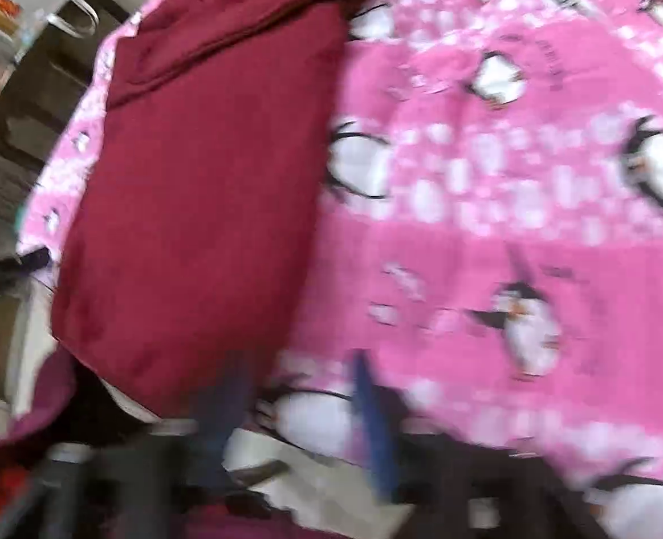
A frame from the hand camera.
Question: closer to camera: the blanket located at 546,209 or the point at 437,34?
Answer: the blanket located at 546,209

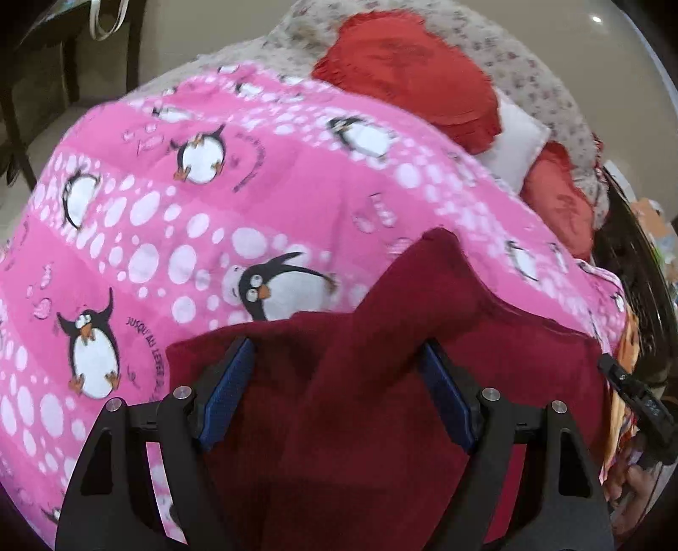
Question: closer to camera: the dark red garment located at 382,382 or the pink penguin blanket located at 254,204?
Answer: the dark red garment

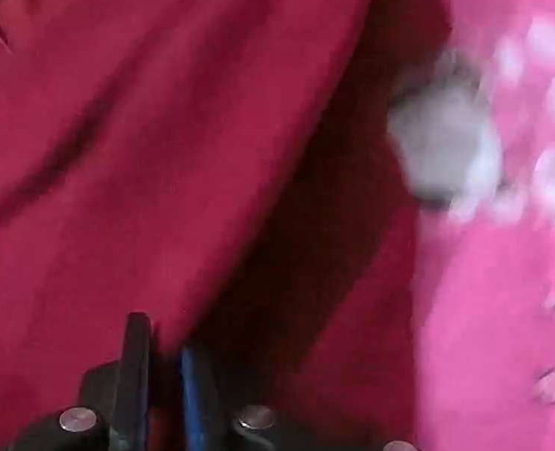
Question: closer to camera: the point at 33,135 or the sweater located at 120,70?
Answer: the sweater located at 120,70

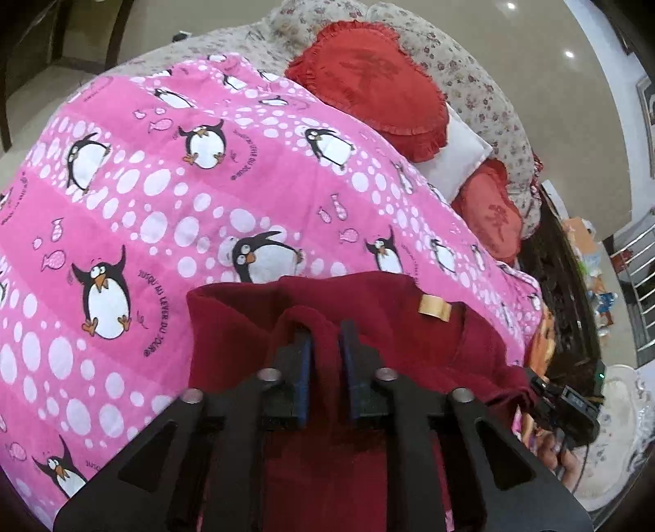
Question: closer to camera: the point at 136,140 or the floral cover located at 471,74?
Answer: the point at 136,140

